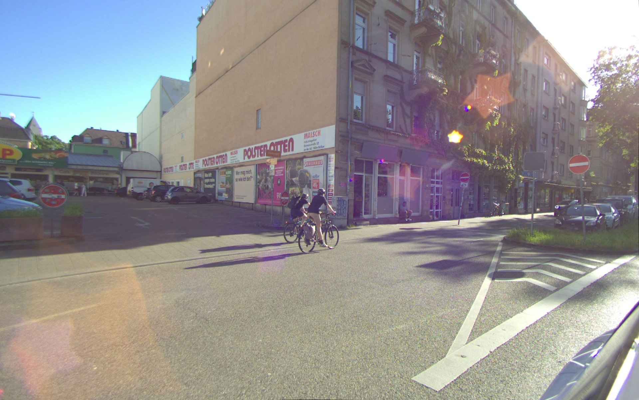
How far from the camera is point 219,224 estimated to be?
14.8 m

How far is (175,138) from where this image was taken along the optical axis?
4393 centimetres

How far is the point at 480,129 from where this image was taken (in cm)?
2564

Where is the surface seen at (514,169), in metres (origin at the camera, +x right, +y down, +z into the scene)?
(18.08, -2.34, 29.95)

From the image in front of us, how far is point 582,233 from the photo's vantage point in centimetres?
1235

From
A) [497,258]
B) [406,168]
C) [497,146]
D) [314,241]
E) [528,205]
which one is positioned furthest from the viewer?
[528,205]

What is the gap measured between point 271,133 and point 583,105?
164 ft

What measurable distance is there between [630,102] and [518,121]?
43.4ft

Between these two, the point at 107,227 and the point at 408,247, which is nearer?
the point at 408,247

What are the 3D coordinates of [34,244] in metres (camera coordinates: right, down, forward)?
(-7.17, 1.19, 8.43)

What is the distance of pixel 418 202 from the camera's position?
808 inches

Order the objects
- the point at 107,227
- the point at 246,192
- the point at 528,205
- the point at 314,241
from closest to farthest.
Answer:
the point at 314,241 < the point at 107,227 < the point at 246,192 < the point at 528,205

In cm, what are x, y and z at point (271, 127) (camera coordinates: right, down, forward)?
(-274, -414, 2071)

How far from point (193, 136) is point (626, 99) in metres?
44.9

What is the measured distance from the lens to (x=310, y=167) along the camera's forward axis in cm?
1692

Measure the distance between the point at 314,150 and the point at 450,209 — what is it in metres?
11.3

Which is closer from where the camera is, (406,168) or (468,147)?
(406,168)

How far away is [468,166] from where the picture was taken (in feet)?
79.8

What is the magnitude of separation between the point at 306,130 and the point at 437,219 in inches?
411

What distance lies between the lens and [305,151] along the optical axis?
17.5 m

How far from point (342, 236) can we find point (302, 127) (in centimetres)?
755

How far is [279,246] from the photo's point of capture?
33.5 ft

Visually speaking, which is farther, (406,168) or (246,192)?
(246,192)
